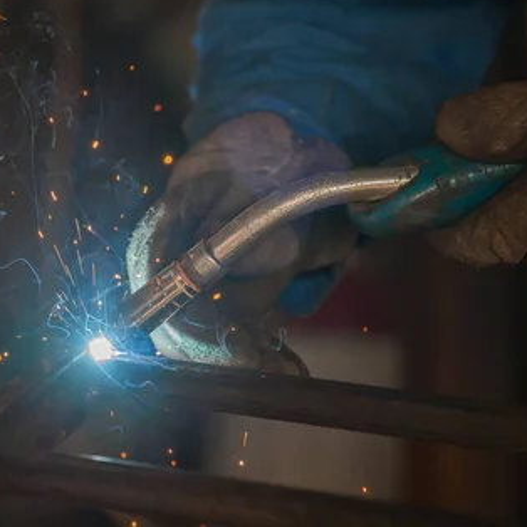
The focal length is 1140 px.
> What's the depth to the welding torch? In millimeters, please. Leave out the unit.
669
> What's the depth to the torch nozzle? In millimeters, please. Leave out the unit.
626
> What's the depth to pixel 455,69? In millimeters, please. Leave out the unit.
832
